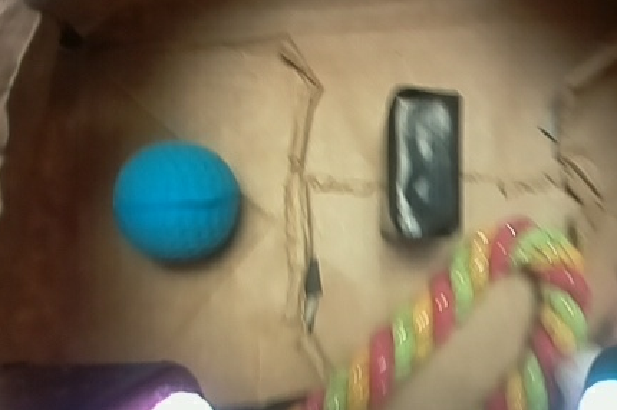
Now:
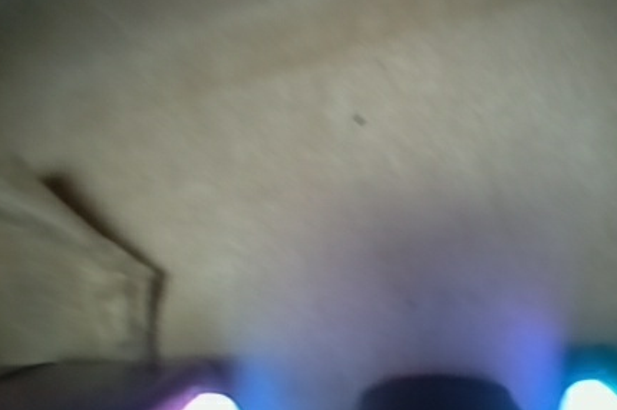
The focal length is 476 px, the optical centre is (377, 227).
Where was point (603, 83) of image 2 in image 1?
[460, 61]
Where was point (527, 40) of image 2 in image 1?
[438, 43]
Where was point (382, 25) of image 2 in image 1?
[393, 29]
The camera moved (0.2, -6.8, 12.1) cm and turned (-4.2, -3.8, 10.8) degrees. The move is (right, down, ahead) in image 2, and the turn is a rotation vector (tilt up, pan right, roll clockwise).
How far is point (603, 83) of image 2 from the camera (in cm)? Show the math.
Same point in image 1: (460, 61)
Lens distortion: small
Corrected for the turn = (460, 61) rotated by (4.2, 3.8, -10.8) degrees = (458, 2)
Shift in x = 458 - 603 = -145 px
Pixels from centre = 458 - 377 = 81 px
Depth = (focal length × move right - pixels from centre × move ahead) / shift = (476 × 0.2 - 81 × 12.1) / (-145) = (95.2 - 980.1) / (-145) = -884.9 / (-145) = 6.1 cm
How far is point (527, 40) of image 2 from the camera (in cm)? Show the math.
Same point in image 1: (438, 43)
Lens distortion: small
Corrected for the turn = (438, 43) rotated by (4.2, 3.8, -10.8) degrees = (432, -12)
Shift in x = 432 - 527 = -95 px
Pixels from centre = 432 - 377 = 55 px
Depth = (focal length × move right - pixels from centre × move ahead) / shift = (476 × 0.2 - 55 × 12.1) / (-95) = (95.2 - 665.5) / (-95) = -570.3 / (-95) = 6.0 cm
